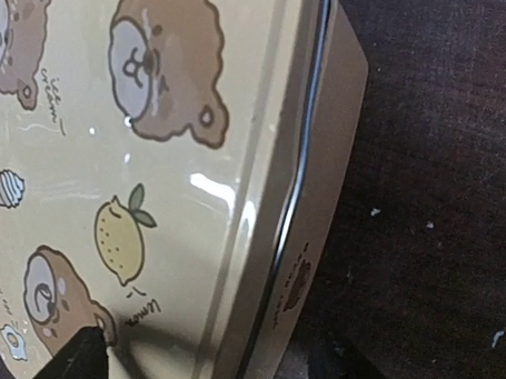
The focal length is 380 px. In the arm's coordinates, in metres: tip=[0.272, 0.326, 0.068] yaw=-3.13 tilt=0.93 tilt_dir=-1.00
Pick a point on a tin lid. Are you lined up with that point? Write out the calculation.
Tin lid: at (146, 40)
Spot straight below the gripper: (206, 346)
Error right in the image ≈ 0.010 m, ignoring height (the point only appears left of the landing spot because of the viewpoint)
Error up in the image ≈ 0.071 m
Image right, in the arm's axes = (cos(yaw), sin(yaw)) = (cos(-3.13), sin(-3.13)) = (-1.000, -0.012)
Image up, in the arm's axes = (-sin(yaw), cos(yaw)) = (0.012, -1.000)
Move = error right * image right + error up * image up = 0.010 * (-1.000, -0.012) + 0.071 * (0.012, -1.000) = (-0.009, -0.071) m
Goal = tip + move = (0.272, 0.326) + (-0.009, -0.071) = (0.263, 0.255) m
Length of the move = sqrt((-0.009)^2 + (-0.071)^2) = 0.072 m
Lined up (within 0.02 m)? 0.072 >= 0.02, so no
